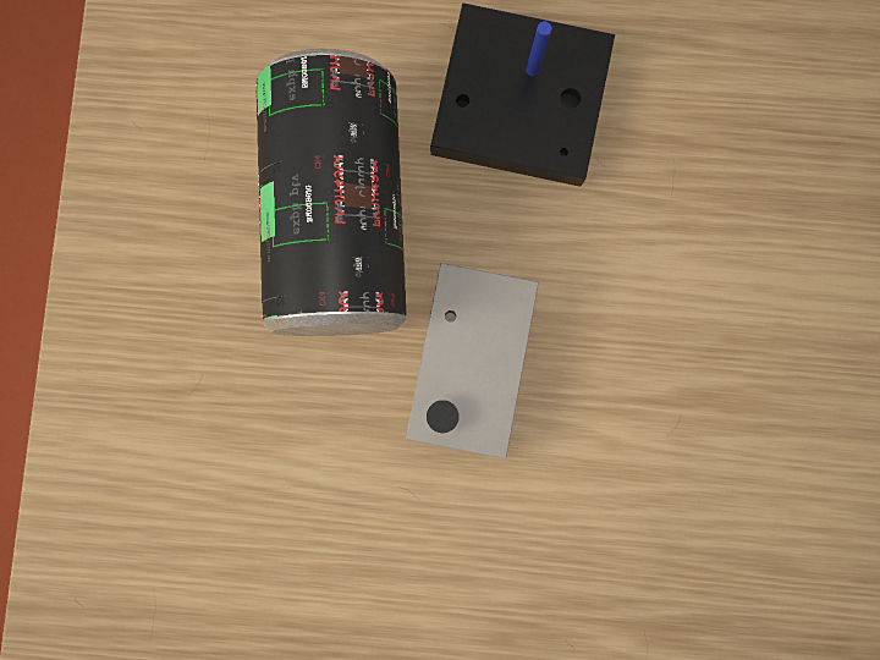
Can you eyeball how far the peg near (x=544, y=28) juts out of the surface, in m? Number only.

0.04

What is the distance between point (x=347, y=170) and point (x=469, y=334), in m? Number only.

0.10

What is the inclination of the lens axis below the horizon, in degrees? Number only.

85

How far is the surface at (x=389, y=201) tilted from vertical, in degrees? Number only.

30

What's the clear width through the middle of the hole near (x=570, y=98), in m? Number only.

0.01

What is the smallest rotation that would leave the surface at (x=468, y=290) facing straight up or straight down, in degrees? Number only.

0

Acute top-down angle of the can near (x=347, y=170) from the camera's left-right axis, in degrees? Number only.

87

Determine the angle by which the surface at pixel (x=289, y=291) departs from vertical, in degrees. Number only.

62

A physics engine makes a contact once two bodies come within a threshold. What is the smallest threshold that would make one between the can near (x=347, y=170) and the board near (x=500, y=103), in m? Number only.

0.02

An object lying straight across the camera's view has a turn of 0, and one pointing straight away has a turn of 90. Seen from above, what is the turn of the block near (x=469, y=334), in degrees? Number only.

79

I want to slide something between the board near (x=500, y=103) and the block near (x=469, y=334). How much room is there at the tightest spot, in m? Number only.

0.06

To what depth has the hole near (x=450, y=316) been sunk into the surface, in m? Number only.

0.01

